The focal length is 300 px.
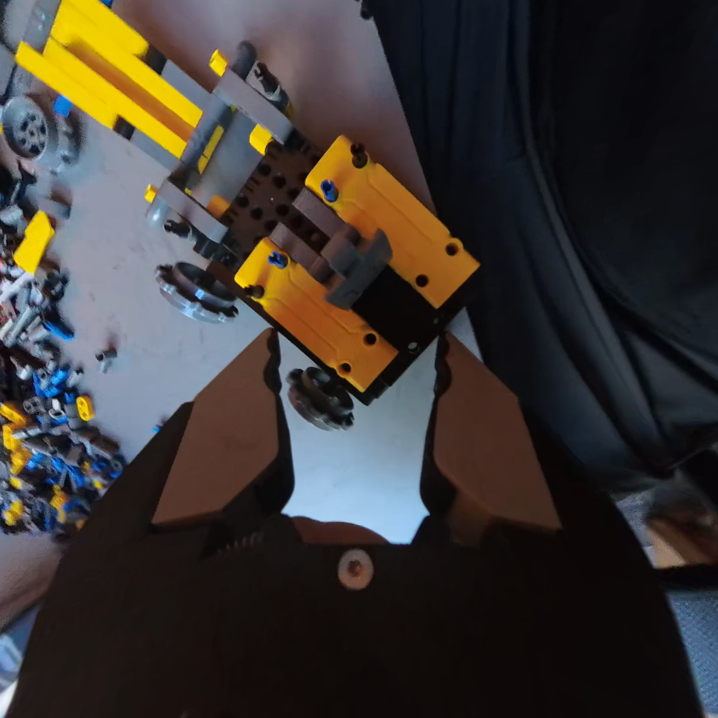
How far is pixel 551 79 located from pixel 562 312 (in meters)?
0.132

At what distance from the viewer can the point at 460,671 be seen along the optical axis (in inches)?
1.57

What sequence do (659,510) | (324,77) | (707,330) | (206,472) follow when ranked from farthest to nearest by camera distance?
(659,510) → (707,330) → (324,77) → (206,472)

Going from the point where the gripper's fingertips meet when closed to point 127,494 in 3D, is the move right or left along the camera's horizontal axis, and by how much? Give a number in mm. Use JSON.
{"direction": "left", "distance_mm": 50}

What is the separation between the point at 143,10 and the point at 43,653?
0.808 ft

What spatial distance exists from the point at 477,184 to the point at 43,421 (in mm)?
336

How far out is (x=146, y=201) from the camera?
16.9 centimetres

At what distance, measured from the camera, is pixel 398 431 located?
16.7 centimetres

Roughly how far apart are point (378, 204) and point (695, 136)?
14.0 cm

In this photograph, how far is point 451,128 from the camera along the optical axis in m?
0.206

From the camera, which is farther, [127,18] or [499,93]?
[499,93]

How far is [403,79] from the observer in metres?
0.204

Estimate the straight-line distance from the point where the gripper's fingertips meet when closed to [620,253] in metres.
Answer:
0.158

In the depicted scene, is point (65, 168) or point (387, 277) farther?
point (65, 168)

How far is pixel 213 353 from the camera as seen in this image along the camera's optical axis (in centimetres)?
17.9

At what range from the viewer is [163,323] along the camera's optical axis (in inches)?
7.15

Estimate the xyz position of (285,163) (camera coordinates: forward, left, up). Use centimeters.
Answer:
(12.2, 3.0, 7.9)

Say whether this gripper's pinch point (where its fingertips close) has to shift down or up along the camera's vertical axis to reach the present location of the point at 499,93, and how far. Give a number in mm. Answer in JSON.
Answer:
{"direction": "up", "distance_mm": 152}

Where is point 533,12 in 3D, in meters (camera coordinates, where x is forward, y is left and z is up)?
(0.165, -0.095, 0.190)

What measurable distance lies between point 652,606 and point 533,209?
21.7 centimetres

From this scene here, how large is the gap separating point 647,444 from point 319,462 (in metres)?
0.230

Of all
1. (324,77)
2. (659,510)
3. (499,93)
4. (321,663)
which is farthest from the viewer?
(659,510)

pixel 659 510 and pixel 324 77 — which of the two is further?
pixel 659 510

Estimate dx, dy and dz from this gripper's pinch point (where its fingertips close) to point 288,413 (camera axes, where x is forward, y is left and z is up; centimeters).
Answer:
(2.5, 4.1, -4.7)

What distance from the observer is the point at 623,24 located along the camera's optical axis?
130 millimetres

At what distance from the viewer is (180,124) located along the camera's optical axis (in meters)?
0.140

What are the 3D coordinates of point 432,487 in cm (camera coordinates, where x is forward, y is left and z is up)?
(7.3, -1.8, -3.1)
